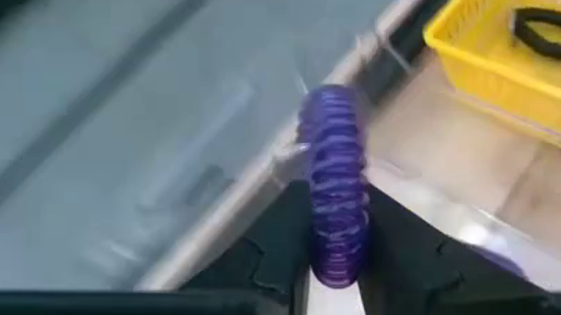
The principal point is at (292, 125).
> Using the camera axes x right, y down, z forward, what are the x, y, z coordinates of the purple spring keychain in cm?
[0.8, 0.1, 9.0]
